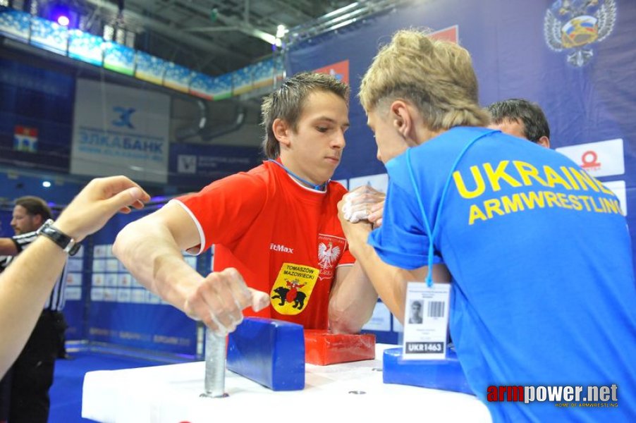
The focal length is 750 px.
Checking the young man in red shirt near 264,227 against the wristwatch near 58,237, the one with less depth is the wristwatch.
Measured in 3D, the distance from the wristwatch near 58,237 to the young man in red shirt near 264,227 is 2.1ft.
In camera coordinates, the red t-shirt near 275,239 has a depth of 6.0ft.
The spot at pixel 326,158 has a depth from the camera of 6.4ft.
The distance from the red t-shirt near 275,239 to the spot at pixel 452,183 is 2.3ft.
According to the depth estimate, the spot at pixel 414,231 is 4.1ft from the camera.
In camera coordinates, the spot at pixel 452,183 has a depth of 3.9ft.
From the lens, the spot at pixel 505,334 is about 3.7ft away.
